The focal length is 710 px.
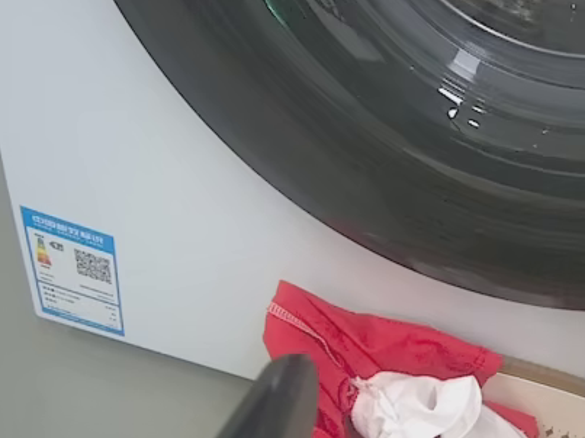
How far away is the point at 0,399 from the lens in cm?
55.5

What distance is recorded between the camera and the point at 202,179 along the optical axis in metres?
0.466

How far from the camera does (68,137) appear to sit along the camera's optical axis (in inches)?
18.70

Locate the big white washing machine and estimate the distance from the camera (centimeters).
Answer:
(129, 184), 48.3 centimeters

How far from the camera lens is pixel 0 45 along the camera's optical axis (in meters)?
0.449

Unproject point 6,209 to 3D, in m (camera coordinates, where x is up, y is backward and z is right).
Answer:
(0.006, -0.696, -0.250)

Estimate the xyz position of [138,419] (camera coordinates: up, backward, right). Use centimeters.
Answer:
(-15.5, -56.0, -11.6)

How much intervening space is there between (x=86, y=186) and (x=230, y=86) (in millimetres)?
142

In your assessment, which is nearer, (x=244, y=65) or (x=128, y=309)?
(x=244, y=65)

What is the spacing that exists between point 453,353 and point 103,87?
0.886 ft

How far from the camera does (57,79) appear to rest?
17.81 inches

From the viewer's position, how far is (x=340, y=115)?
0.419 meters

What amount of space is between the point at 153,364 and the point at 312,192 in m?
0.255

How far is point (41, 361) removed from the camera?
0.584 m

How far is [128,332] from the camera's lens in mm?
575

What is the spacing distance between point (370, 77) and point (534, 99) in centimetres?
9.5
